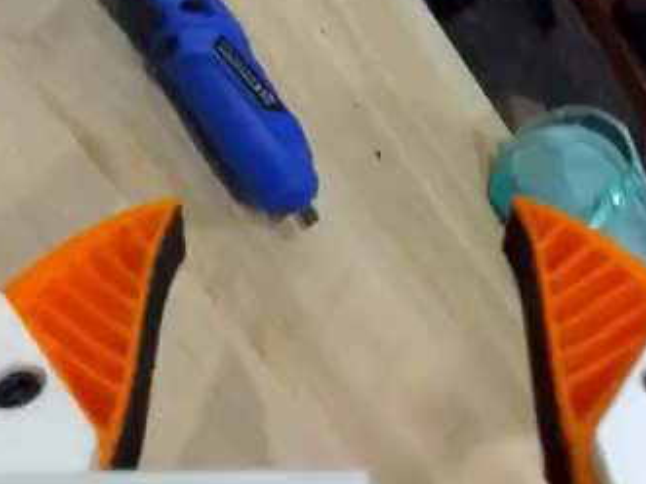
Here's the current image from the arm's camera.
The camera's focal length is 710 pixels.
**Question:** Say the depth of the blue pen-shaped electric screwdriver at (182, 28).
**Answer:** ~18.6 cm

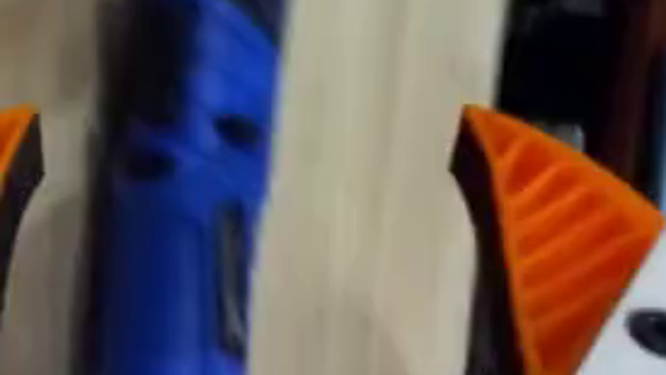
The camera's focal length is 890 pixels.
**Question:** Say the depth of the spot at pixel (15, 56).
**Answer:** ~19.3 cm

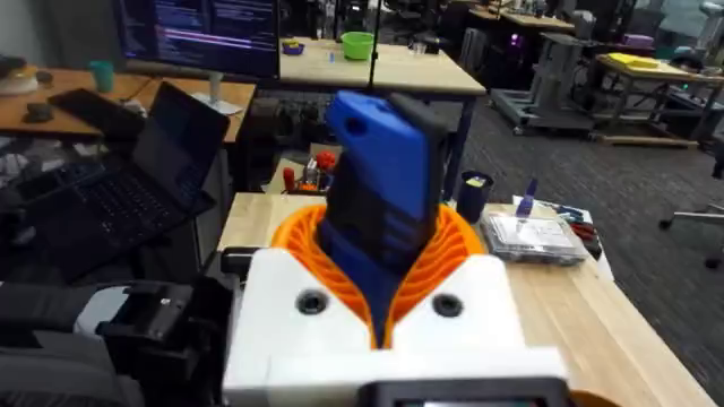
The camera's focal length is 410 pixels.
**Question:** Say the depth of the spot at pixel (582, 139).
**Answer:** ~418.6 cm

